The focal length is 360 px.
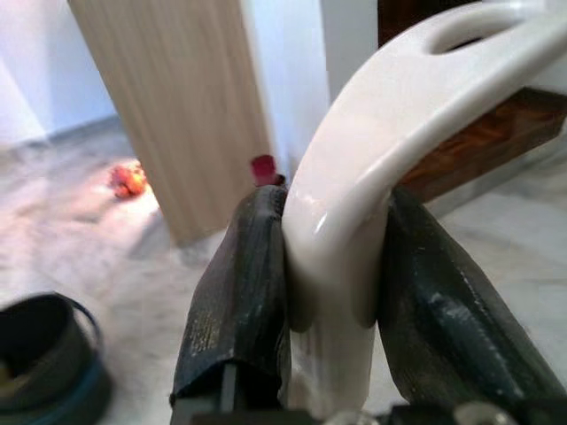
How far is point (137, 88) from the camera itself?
1.04 m

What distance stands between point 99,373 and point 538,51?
1.04m

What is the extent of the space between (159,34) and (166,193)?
0.50 meters

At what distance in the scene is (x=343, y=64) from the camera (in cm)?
84.5

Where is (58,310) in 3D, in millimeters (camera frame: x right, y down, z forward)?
(-572, 262, 904)

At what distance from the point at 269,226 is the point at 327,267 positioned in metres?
0.01

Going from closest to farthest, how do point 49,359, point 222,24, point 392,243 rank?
point 392,243
point 49,359
point 222,24

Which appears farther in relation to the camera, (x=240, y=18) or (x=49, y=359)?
(x=240, y=18)

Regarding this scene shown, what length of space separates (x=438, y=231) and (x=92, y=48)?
3.684ft

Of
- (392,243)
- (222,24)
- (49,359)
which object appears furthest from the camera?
(222,24)

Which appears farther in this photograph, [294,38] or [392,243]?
[294,38]

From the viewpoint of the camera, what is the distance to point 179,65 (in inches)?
41.99

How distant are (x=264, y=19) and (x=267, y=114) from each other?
326 mm

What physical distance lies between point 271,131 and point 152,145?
400 millimetres

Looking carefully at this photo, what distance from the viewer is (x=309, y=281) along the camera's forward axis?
6.6cm

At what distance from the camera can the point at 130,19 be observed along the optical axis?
96.0 centimetres

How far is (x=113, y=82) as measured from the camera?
101.1 centimetres

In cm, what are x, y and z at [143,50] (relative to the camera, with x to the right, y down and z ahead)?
(-39.6, -44.0, 100.5)

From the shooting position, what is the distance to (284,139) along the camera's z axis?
3.878 ft

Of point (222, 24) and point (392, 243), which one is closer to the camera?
point (392, 243)

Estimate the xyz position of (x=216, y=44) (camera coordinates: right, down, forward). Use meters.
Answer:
(-0.205, -0.492, 1.087)

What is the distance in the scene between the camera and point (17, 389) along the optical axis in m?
0.83

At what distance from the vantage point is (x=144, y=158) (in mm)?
1150
